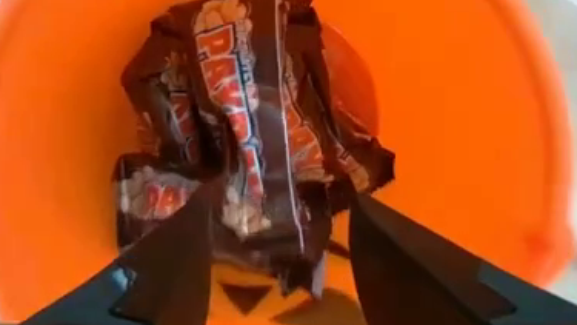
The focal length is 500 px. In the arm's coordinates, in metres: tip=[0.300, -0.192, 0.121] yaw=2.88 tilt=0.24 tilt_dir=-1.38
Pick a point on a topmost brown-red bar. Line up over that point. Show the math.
Topmost brown-red bar: pixel (271, 234)
Going straight down, the gripper lands at: (296, 180)
Error right in the image ≈ -0.007 m
Error up in the image ≈ -0.019 m
Image right, in the arm's axes = (cos(yaw), sin(yaw)) = (cos(2.88), sin(2.88)) = (-0.966, 0.259)
Image up, in the arm's axes = (-sin(yaw), cos(yaw)) = (-0.259, -0.966)
Move = error right × image right + error up × image up = -0.007 × (-0.966, 0.259) + (-0.019) × (-0.259, -0.966) = (0.012, 0.017) m
Target = tip + move = (0.300, -0.192) + (0.012, 0.017) = (0.312, -0.175) m
Distance to move = √(0.012² + 0.017²) = 0.021 m
Lined up to begin with (within 0.02 m)? 0.021 ≥ 0.02, so no
